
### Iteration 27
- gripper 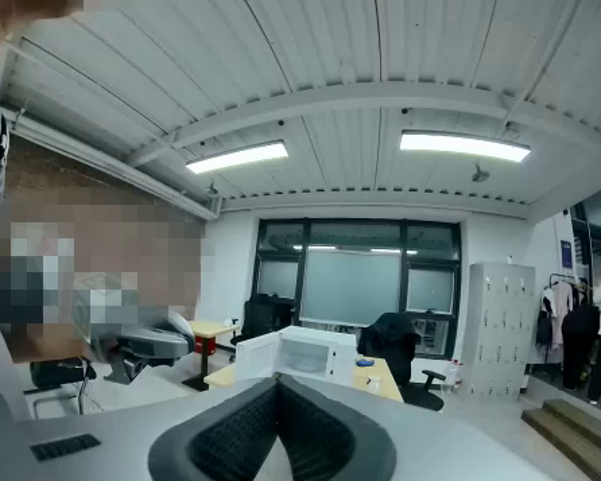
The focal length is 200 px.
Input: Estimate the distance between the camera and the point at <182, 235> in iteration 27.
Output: That's 3.46m.

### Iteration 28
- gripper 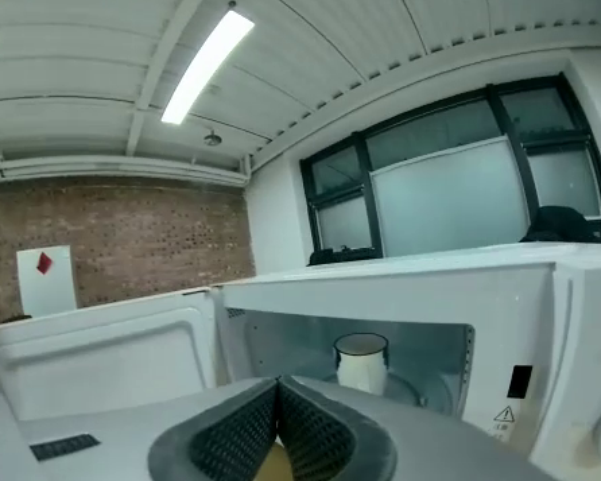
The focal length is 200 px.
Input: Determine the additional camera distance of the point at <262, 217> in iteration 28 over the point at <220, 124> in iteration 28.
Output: My estimate is 0.98m.
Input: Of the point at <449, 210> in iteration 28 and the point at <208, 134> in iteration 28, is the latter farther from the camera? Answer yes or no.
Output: yes
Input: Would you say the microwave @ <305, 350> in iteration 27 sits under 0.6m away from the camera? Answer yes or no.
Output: no
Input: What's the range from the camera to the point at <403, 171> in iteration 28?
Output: Roughly 2.38m.
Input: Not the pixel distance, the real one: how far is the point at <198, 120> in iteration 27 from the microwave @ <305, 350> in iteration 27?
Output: Close to 2.41m.
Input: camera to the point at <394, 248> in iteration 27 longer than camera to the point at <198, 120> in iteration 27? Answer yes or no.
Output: yes
